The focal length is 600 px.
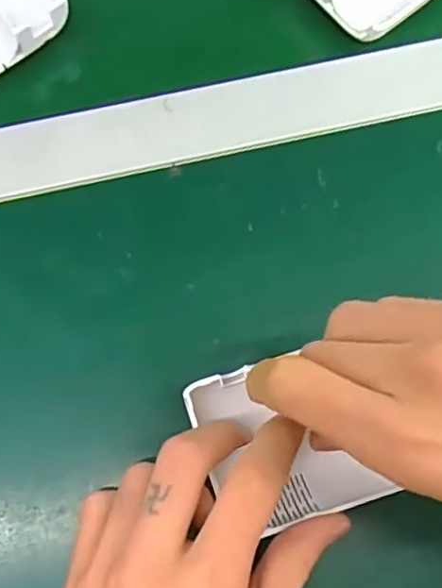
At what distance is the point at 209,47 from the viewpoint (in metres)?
0.38

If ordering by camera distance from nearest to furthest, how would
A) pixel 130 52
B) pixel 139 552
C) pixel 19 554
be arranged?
pixel 139 552, pixel 19 554, pixel 130 52

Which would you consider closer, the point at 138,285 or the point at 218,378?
the point at 218,378

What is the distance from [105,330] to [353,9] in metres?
0.21

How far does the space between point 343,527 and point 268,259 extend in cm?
13.2

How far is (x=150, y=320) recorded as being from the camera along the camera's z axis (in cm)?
29.5

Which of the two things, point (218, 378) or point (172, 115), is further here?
point (172, 115)

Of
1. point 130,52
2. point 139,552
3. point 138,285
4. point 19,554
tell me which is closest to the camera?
point 139,552

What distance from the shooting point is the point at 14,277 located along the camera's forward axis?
0.952ft

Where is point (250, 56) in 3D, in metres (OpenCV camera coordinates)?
(0.017, -0.146, 0.382)

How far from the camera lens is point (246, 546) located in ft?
0.66

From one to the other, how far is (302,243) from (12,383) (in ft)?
0.53

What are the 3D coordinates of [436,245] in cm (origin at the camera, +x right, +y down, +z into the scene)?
(10.8, -2.4, 31.6)

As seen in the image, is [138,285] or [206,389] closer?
[206,389]

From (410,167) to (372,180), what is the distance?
22mm

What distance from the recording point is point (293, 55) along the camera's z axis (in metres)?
0.38

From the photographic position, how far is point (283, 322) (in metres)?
0.30

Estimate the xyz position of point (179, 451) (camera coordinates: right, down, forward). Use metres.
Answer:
(-0.015, 0.059, 0.220)

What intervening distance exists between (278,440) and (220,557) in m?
0.05

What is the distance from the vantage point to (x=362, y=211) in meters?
0.32

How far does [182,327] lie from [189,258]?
3.6 cm

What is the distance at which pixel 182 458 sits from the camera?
0.22 metres

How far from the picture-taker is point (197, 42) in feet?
1.25
